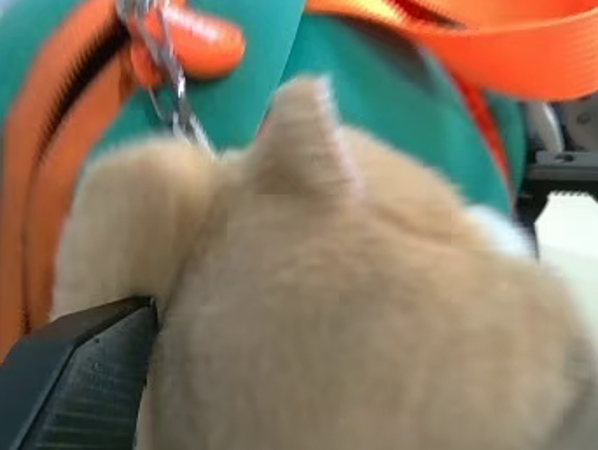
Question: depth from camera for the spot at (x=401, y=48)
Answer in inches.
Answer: around 6.3 inches

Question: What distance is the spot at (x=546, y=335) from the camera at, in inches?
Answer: around 3.3 inches

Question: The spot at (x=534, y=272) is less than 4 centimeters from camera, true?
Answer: nope

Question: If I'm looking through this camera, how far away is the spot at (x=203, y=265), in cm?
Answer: around 9.7 centimeters

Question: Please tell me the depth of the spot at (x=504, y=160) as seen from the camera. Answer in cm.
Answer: around 19.8 centimeters

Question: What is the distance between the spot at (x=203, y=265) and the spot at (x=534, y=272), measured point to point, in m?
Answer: around 0.045 meters

